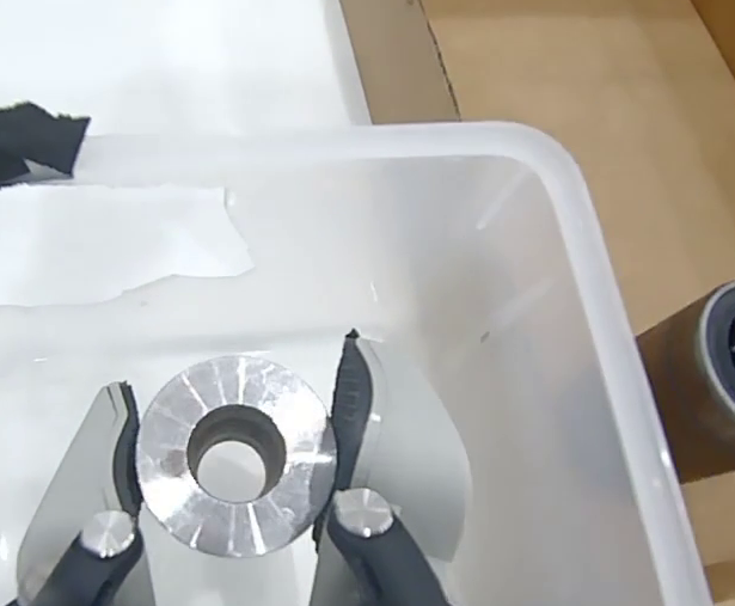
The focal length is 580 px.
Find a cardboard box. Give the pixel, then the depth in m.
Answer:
[587, 55], 0.321 m

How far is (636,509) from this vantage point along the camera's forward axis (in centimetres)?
11.7

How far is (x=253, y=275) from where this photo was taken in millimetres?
176

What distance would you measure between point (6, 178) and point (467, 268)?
125mm

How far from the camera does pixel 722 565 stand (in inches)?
8.46

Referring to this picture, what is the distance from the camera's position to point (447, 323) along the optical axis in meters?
0.193

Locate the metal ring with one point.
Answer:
(285, 495)

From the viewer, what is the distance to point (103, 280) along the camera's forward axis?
0.527 ft

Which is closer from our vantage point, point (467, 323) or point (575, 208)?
point (575, 208)

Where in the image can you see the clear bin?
(587,259)

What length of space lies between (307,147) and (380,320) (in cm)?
9.5

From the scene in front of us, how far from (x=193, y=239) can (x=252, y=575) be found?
0.111 m

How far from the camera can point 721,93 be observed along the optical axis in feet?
1.090

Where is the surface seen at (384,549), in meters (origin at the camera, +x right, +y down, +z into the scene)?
(0.002, 0.036, 0.082)

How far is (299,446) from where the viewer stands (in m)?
0.109

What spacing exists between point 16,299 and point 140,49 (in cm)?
16.0

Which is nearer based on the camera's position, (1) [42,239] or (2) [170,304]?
(1) [42,239]

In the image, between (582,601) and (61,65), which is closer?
(582,601)

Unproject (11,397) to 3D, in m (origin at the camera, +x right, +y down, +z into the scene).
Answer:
(-0.127, 0.032, 0.182)

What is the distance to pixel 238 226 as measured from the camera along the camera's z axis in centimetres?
15.2
